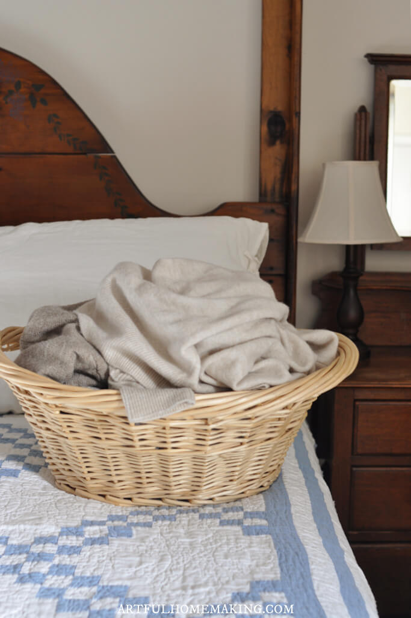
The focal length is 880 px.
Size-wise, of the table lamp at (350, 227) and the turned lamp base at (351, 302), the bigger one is the table lamp.
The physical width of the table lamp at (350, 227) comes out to 0.23 m.
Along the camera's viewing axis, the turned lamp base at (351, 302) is 2.36 m out.
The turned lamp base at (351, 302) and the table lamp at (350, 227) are 0.21 m apart.
